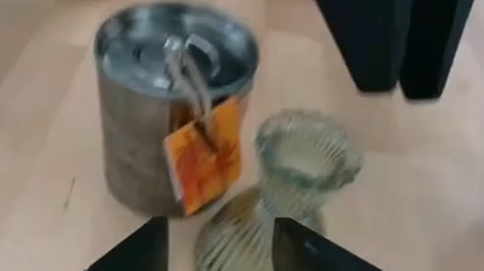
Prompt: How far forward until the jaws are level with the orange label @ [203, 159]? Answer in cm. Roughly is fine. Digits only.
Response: 8

